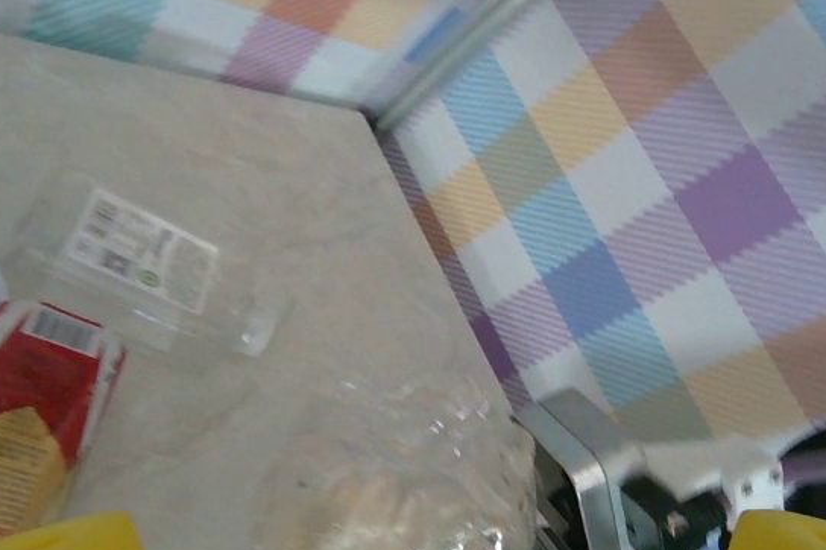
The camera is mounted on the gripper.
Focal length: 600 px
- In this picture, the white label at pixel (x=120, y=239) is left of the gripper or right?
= left
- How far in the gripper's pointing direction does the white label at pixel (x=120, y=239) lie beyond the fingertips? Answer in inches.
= 11.2
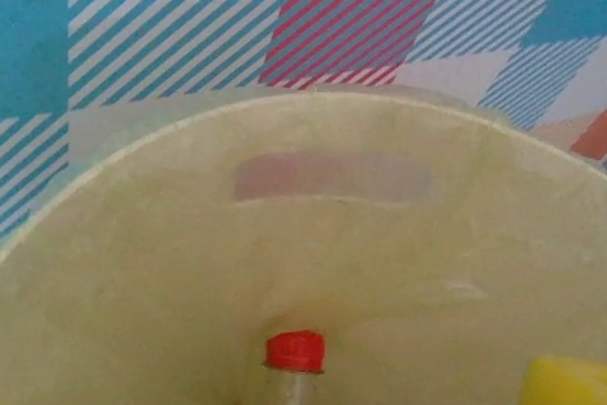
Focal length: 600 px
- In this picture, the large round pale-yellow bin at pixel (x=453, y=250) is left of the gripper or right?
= right
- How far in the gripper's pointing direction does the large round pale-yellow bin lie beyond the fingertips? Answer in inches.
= 5.5
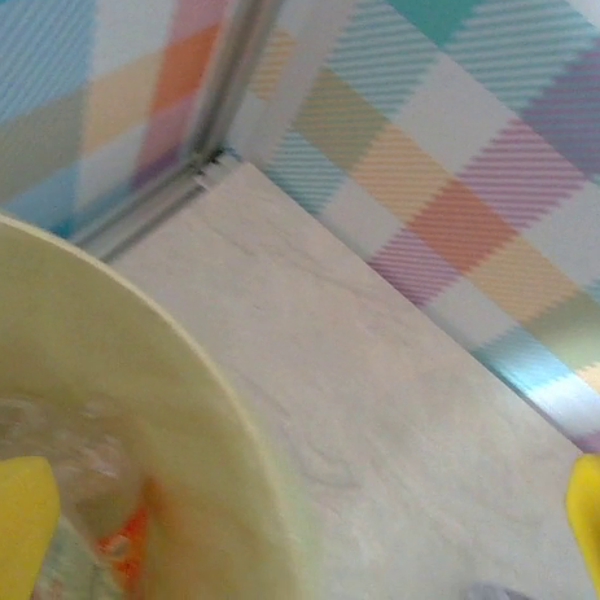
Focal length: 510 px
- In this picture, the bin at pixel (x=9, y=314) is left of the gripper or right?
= left
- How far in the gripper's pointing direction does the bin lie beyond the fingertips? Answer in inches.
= 4.2
